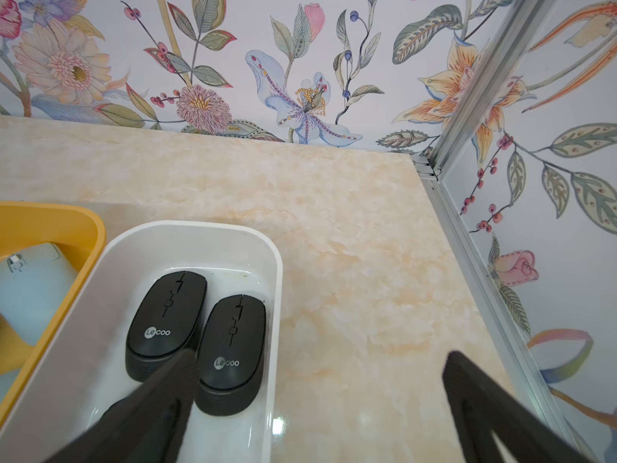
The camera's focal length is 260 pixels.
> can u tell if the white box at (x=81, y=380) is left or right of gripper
left
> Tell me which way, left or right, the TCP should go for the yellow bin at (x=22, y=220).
left
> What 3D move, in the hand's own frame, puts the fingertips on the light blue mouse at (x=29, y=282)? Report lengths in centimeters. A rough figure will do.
left by 26 centimeters, down by 6 centimeters, forward by 12 centimeters
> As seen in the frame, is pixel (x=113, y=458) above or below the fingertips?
below
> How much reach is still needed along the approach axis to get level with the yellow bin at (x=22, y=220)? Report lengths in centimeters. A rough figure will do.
about 16 centimeters
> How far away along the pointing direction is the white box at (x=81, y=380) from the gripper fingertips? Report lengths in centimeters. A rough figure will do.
about 7 centimeters
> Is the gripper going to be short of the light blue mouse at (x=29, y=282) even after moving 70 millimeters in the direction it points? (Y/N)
Y
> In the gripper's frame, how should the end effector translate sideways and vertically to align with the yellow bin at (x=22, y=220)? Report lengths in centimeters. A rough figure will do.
left by 29 centimeters, down by 2 centimeters
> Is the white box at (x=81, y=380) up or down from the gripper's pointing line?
down
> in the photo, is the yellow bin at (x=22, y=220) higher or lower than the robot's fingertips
higher
